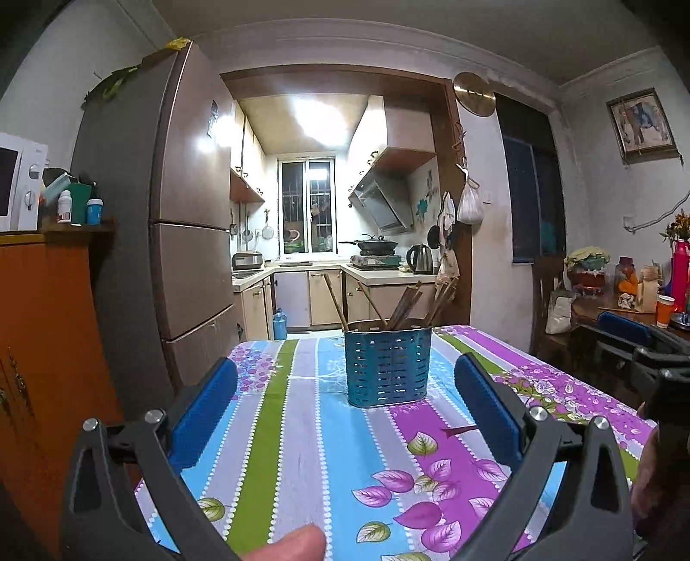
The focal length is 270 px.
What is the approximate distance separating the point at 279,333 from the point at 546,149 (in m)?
3.085

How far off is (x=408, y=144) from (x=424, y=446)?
174.2 centimetres

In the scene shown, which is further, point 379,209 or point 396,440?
point 379,209

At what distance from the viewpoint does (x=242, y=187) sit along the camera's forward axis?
7.706ft

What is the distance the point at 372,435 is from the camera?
1.122 ft

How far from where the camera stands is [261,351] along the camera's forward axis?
689 mm

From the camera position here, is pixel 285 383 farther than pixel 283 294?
No

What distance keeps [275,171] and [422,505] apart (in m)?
3.630

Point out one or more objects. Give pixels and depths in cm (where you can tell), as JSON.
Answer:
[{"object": "tall fridge", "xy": [186, 207], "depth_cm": 71.7}, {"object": "blue perforated metal utensil holder", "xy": [387, 365], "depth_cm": 41.4}, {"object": "floral striped tablecloth", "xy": [302, 453], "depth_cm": 30.6}, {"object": "orange cabinet", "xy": [48, 328]}, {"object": "cluttered side table", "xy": [634, 298]}]

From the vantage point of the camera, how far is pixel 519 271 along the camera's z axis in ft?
4.890

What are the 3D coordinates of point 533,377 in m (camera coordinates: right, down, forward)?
(0.390, 0.192, 0.429)

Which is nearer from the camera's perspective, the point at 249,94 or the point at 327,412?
the point at 327,412

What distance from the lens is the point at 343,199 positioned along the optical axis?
3422 millimetres

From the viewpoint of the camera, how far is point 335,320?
311.2cm

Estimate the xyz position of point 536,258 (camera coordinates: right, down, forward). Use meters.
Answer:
(1.338, -0.193, 1.511)

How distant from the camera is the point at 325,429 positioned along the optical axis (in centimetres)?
36.1

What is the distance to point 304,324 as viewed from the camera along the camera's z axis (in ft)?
10.138

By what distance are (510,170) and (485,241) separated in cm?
62.4
